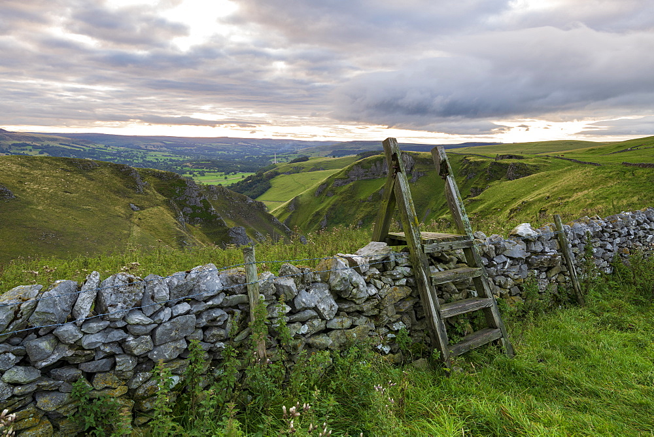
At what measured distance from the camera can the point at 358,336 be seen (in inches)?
211

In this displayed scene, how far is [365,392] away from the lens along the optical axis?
169 inches

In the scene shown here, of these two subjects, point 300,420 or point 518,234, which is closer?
point 300,420

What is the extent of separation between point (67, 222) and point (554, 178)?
7812 cm

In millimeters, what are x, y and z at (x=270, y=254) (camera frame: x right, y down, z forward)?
(-1189, 749, 6680)

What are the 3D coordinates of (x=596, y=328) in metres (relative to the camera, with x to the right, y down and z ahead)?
(5.54, 2.27, 6.54)

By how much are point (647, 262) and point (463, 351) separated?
24.9 ft

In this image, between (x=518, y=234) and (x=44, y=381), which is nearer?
(x=44, y=381)

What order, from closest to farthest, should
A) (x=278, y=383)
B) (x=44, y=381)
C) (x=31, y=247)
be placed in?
(x=44, y=381), (x=278, y=383), (x=31, y=247)

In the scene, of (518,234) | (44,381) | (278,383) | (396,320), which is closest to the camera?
(44,381)

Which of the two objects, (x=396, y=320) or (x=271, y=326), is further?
(x=396, y=320)

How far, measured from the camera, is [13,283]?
488cm

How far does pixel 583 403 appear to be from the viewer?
173 inches

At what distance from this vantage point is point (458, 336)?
5.94 metres

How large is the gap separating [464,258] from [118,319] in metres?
6.21

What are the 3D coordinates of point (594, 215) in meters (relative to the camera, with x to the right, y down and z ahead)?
(8.29, -0.09, 9.84)

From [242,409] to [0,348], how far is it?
2.78 metres

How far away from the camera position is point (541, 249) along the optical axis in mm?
7789

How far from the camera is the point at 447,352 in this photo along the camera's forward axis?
525cm

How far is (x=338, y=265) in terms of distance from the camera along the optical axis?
532 centimetres

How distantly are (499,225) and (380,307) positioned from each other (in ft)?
24.3

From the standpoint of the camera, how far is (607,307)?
7.46 meters

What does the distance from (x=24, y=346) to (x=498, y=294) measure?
7.84 meters
